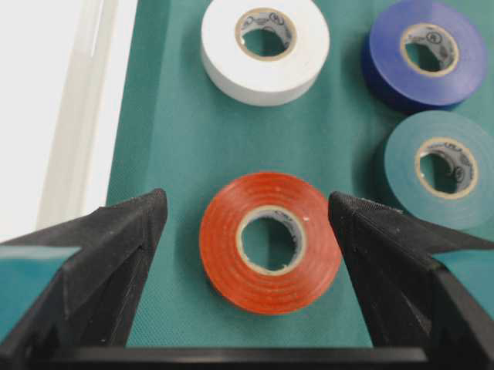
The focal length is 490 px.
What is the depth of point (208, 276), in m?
0.241
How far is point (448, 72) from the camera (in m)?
0.290
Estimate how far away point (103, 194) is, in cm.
22.2
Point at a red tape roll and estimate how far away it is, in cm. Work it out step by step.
Pixel: (280, 196)
Edge pixels: (250, 175), (285, 313)
Size in pixels = √((285 − 250)² + (313 − 175)²) = 142 px
Actual size ≈ 7.2 cm
Depth = focal length × actual size ÷ size in pixels = 490 × 7.2 ÷ 142 = 24.8 cm
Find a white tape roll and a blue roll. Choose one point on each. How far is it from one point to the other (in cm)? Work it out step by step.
White tape roll: at (263, 81), depth ≈ 27.5 cm
Blue roll: at (411, 89), depth ≈ 28.5 cm
Difference across the image ≈ 8.6 cm
Depth difference = 28.5 − 27.5 = 1.0 cm
Straight-line distance = √(difference across the image² + depth difference²) = √(8.6² + 1.0²) = 8.7 cm
